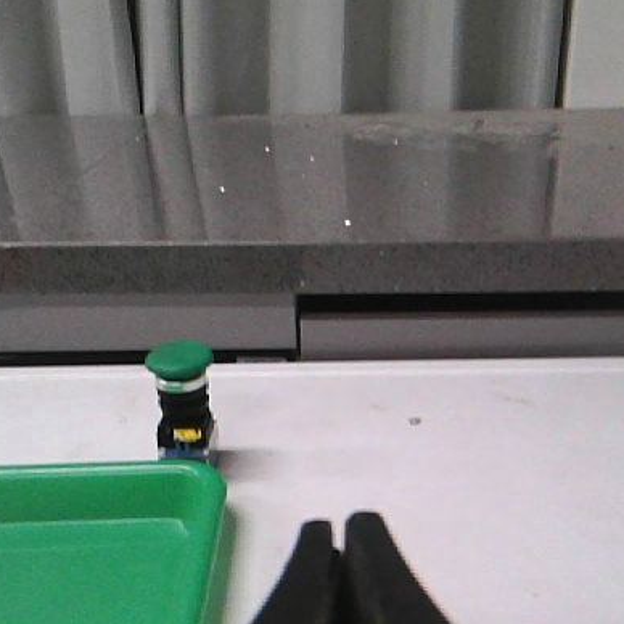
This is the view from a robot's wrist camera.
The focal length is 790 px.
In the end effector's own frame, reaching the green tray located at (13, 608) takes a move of sixteen centimetres left, seventeen centimetres down and twenty-one centimetres forward.
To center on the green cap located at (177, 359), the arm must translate left.
